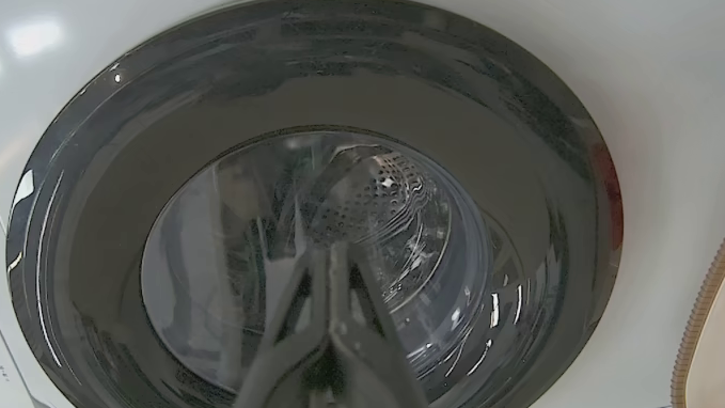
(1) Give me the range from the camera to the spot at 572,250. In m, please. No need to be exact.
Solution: 0.41 m
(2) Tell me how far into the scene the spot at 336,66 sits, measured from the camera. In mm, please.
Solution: 319 mm
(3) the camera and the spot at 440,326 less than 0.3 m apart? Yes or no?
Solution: no
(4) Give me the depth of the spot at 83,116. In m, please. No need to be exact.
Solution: 0.31 m
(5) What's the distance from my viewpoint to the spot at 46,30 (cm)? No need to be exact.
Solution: 32 cm
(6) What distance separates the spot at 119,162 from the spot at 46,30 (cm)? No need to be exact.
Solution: 10 cm
